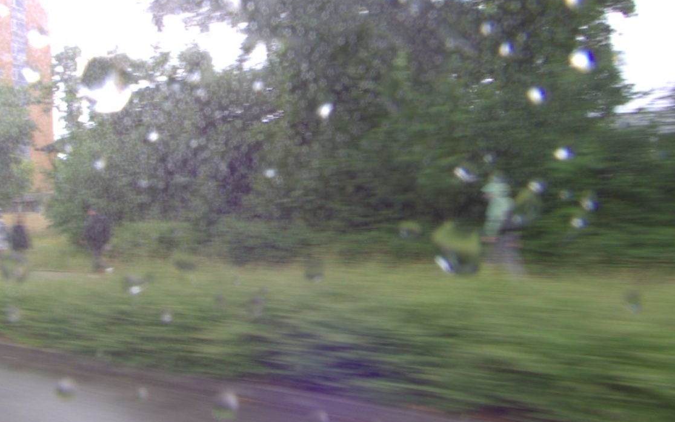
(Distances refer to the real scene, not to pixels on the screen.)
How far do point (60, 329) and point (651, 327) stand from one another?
5.82 meters

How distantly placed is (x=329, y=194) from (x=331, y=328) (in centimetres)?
779

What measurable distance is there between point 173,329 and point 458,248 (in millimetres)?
6601

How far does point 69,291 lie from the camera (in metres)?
6.91

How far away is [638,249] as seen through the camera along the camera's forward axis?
10.1 m

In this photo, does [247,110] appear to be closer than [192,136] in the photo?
No

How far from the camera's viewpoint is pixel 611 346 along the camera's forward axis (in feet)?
14.4

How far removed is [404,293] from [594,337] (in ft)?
4.98

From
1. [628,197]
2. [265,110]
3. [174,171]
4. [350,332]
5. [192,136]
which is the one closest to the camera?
[350,332]

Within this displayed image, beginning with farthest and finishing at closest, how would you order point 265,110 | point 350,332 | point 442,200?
point 265,110 > point 442,200 > point 350,332

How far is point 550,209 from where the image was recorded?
38.0 ft

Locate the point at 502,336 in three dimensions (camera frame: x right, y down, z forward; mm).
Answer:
(1140, 856, 4406)

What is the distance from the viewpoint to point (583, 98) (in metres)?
11.5

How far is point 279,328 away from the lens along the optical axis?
5.41m

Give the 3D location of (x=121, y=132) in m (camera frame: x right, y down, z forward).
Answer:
(-8.32, -2.95, 22.10)

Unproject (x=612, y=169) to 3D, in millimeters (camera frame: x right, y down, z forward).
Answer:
(4682, -669, 11227)

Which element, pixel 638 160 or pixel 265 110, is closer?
pixel 638 160

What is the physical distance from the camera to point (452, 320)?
195 inches

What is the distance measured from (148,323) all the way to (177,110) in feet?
74.8

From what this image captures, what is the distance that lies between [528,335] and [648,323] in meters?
0.80

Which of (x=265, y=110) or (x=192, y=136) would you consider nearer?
(x=192, y=136)

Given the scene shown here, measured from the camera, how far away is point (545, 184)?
10.8 metres

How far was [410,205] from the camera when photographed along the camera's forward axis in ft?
40.8
